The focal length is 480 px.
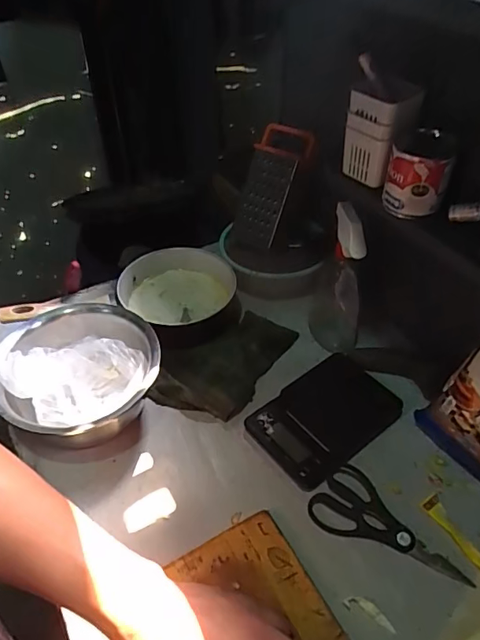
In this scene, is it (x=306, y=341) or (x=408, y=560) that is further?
(x=306, y=341)

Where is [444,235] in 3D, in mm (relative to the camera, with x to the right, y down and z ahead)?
(258, -107, 605)

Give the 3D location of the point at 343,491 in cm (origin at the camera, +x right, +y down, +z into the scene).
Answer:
(13.0, 21.5, 60.5)

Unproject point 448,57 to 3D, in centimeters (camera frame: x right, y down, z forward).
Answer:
(23.3, -29.4, 53.9)

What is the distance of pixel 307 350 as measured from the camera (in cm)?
77.9

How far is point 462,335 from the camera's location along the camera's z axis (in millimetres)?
663

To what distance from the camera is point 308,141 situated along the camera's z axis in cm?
80.2

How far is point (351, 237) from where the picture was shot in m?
0.66

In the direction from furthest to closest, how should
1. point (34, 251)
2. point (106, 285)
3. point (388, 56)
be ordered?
point (34, 251) > point (106, 285) > point (388, 56)

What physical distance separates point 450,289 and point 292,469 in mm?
319

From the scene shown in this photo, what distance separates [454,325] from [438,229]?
144mm

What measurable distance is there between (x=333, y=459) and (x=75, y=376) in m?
0.37

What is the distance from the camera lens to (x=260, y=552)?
0.54 meters

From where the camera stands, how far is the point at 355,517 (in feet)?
1.91

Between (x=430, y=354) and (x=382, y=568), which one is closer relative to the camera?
(x=382, y=568)

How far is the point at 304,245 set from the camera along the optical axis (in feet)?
2.71

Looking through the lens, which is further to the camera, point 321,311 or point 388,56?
point 321,311

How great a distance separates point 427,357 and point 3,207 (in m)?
1.53

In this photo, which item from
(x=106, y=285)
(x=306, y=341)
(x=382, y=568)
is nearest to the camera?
(x=382, y=568)

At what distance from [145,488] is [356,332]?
398mm

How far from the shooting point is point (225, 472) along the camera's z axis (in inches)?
24.77

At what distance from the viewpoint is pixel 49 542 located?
0.38 m

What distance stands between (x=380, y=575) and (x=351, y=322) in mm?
368
